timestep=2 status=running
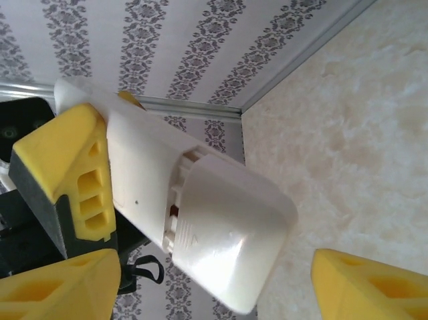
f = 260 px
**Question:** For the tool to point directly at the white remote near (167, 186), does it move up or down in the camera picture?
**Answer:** Up.

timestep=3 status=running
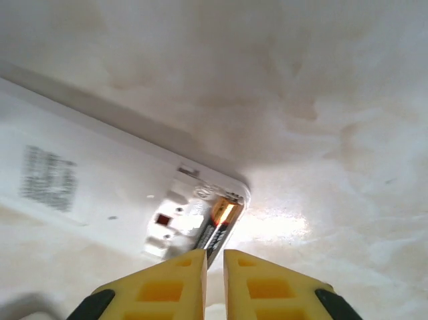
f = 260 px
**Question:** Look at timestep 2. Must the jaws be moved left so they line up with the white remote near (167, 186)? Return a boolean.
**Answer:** True

